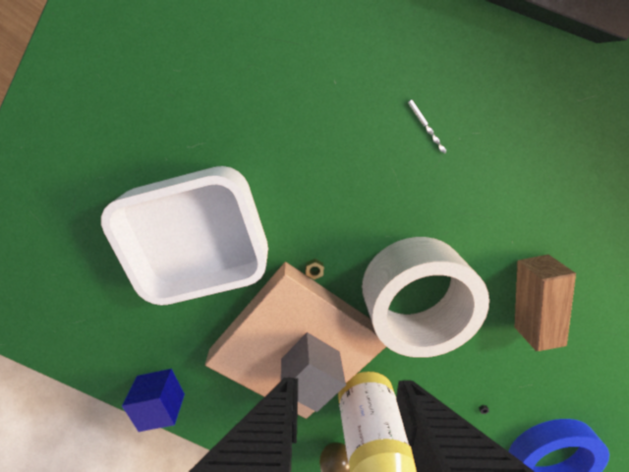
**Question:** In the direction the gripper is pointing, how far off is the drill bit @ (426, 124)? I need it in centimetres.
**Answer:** Approximately 18 cm.

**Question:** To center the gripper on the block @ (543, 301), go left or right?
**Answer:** Right.

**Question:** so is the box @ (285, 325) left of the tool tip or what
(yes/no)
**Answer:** Yes.

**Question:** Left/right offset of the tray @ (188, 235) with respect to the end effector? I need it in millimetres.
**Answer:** Left: 124 mm.

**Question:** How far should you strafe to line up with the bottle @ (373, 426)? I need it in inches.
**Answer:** Right: 2 in.

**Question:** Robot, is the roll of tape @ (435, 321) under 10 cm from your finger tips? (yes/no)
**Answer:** No.

